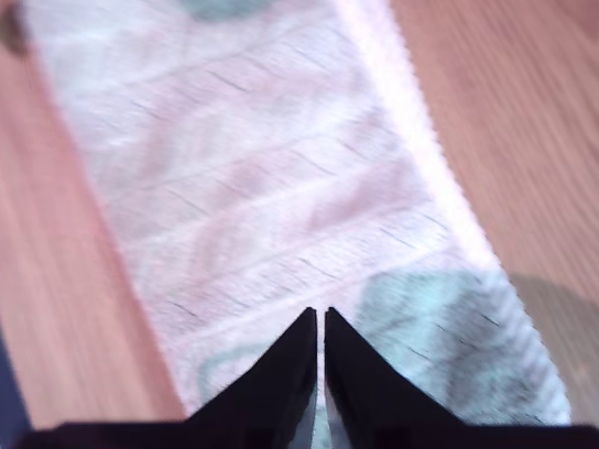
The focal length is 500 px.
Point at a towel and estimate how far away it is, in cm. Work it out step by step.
Pixel: (237, 97)
Endpoints: (122, 258), (432, 125)
Size in the image = sqrt((432 - 122)**2 + (258 - 125)**2) = 337 px
Physical size ~ 14.0 cm
Distance from the camera = focal length * physical size / size in the image = 500 * 14.0 / 337 = 20.8 cm
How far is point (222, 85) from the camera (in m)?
0.207
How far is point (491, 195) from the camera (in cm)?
20.7
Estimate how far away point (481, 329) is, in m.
0.206
